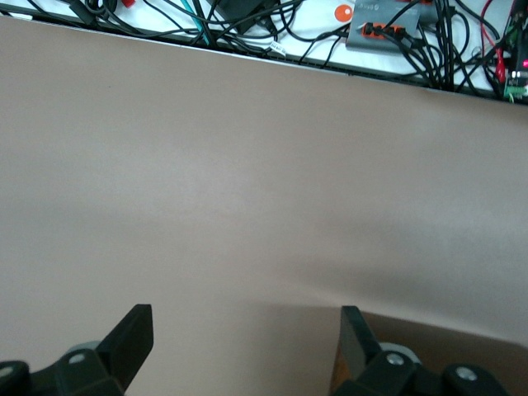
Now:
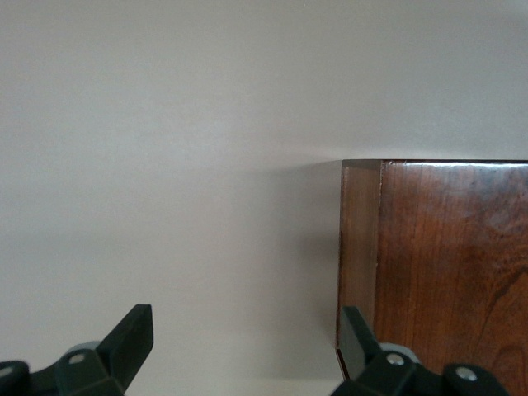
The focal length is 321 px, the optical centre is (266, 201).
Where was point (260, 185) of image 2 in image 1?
[251, 317]
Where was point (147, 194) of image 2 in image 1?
[128, 301]
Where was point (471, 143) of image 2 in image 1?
[493, 317]
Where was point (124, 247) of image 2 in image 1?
hidden
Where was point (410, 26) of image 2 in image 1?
[440, 181]
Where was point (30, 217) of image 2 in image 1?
out of view
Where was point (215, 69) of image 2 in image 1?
[227, 186]
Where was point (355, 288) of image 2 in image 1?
out of view
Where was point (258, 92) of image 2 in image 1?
[268, 219]
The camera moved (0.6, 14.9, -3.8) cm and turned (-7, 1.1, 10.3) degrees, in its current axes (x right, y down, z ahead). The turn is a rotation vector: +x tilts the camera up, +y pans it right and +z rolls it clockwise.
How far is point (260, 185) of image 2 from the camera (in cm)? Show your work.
In image 1: (251, 317)
Lens distortion: small
Corrected for the turn = (251, 317) rotated by (7, -1.1, -10.3) degrees = (262, 276)
Disparity in y = 276 - 185 = 91 px
Pixels from centre = 276 - 201 = 75 px
Depth = (focal length · move down - pixels from centre · move ahead) / disparity = (321 · 14.9 - 75 · (-3.8)) / 91 = (4782.9 - (-285)) / 91 = 5067.9 / 91 = 55.7 cm
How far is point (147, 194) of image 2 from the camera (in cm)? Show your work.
In image 1: (128, 301)
Lens distortion: small
Corrected for the turn = (128, 301) rotated by (7, -1.1, -10.3) degrees = (142, 283)
Disparity in y = 283 - 194 = 89 px
Pixels from centre = 283 - 201 = 82 px
Depth = (focal length · move down - pixels from centre · move ahead) / disparity = (321 · 14.9 - 82 · (-3.8)) / 89 = (4782.9 - (-311.6)) / 89 = 5094.5 / 89 = 57.2 cm
